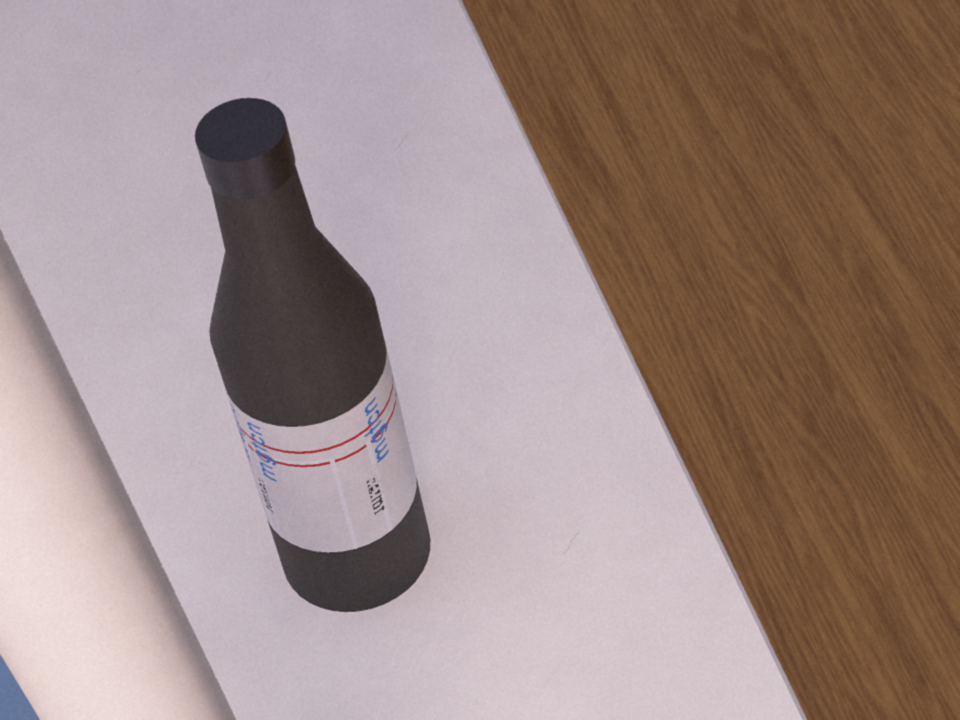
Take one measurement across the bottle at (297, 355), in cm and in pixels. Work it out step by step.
Actual size ≈ 5.9 cm
Edge pixels: (222, 379), (381, 329)
Size in the image = sqrt((381 - 222)^2 + (379 - 329)^2) = 167 px
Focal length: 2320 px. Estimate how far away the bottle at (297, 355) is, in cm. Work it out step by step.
Depth = focal length * actual size / size in the image = 2320 * 5.9 / 167 = 82.0 cm
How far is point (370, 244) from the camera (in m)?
1.03
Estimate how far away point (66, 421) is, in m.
0.49
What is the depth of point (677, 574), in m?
0.90
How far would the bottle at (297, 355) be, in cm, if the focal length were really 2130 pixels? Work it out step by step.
Depth = focal length * actual size / size in the image = 2130 * 5.9 / 167 = 75.3 cm
